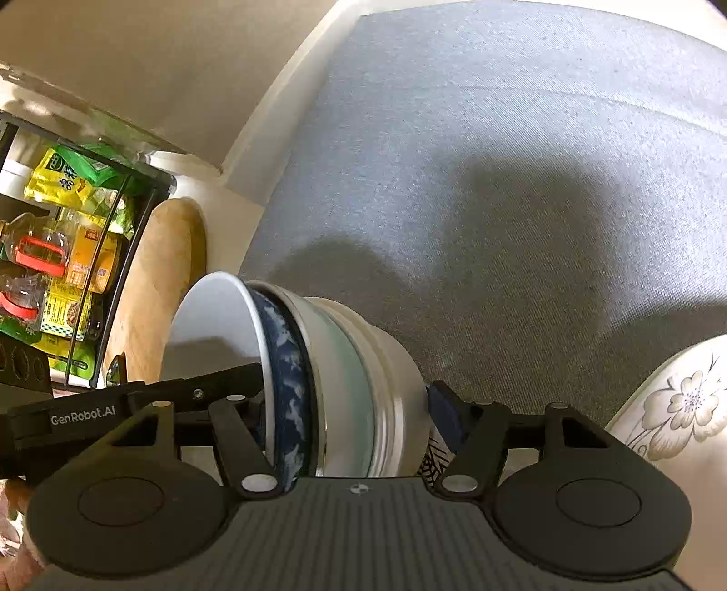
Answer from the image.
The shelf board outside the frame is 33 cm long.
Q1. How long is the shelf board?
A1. 33 cm

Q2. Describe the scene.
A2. A black gripper is at a stack of nested bowls or dishes on a grey fabric-like surface. A white dish with a flower design is partly visible on the right. On the left, a black wire rack holds colourful packages and containers.

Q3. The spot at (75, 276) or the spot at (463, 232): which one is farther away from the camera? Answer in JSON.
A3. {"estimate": "spot at (75, 276)"}

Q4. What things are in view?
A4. A black gripper, a stack of bowls or dishes, a floral dish, a grey surface, a tan rounded object, and a black wire rack with packages and containers are in view.

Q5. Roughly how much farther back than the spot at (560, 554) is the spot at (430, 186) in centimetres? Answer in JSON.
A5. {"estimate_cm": 16.1}

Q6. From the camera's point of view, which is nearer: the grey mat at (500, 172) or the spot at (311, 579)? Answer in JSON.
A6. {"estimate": "spot at (311, 579)"}

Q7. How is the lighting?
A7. The scene is well lit, with soft shadows falling across the grey surface.

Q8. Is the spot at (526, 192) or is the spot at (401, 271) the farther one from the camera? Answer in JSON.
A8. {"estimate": "spot at (401, 271)"}

